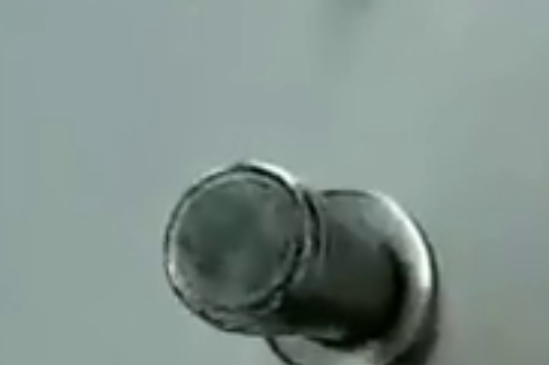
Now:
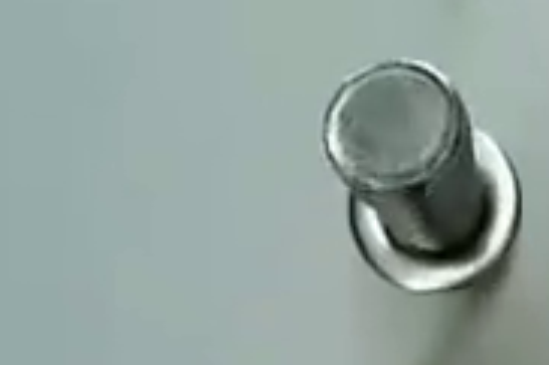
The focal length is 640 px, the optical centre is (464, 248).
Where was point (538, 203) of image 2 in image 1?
[459, 250]
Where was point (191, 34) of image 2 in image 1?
[82, 110]
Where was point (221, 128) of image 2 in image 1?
[121, 208]
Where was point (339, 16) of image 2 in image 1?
[227, 72]
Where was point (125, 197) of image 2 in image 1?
[37, 292]
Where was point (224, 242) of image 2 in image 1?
[139, 330]
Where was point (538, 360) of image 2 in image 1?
out of view
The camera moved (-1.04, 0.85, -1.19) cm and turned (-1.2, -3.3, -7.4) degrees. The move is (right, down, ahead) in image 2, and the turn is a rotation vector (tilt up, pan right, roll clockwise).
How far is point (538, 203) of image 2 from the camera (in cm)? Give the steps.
Match in image 1: (459, 250)
Lens distortion: small
Without the rotation = (459, 250) rotated by (1.2, 3.3, 7.4) degrees = (496, 238)
Disparity in x = 496 − 538 = -42 px
Pixels from centre = 496 − 464 = 32 px
Depth = (focal length × move right − pixels from centre × move ahead) / disparity = (640 × (-1.04) − 32 × (-1.19)) / (-42) = (-665.6 − (-38.08)) / (-42) = -627.52 / (-42) = 14.9 cm
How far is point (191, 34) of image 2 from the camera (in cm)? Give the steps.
Match in image 1: (82, 110)
Lens distortion: too large to triangulate
Estimated depth ≈ 16.2 cm
